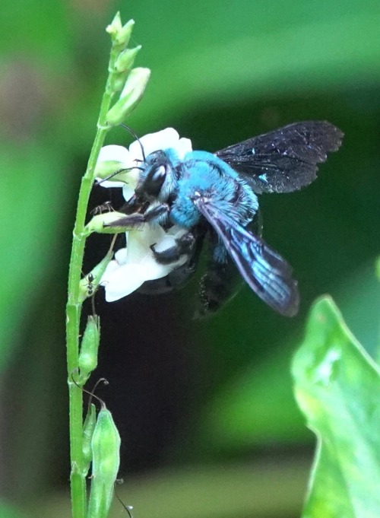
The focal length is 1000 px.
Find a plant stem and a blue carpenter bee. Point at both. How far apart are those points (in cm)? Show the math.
Plant stem: at (74, 316), depth ≈ 12.2 cm
Blue carpenter bee: at (229, 210), depth ≈ 14.3 cm
Difference in the image plane ≈ 2.4 cm
Depth difference = 14.3 - 12.2 = 2.1 cm
Distance = √(difference in the image plane² + depth difference²) = √(2.4² + 2.1²) = 3.2 cm
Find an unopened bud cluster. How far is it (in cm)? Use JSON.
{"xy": [124, 72], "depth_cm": 11.9}
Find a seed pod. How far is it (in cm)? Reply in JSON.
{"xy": [103, 464], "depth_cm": 12.6}
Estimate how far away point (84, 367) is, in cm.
12.4
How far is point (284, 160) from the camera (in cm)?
17.3
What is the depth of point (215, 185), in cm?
14.6
